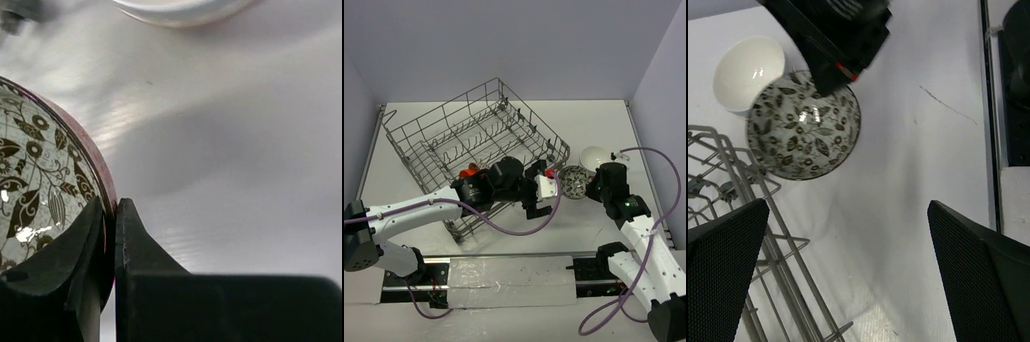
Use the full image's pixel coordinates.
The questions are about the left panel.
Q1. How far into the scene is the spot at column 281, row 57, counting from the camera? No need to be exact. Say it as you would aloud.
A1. twenty-four centimetres

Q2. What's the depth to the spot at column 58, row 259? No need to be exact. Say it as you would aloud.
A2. eight centimetres

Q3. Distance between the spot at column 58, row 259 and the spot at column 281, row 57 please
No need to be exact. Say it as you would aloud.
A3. twenty-one centimetres

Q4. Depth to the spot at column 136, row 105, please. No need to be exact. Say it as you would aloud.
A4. twenty-six centimetres

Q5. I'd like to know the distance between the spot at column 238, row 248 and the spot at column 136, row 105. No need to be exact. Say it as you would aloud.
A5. twelve centimetres

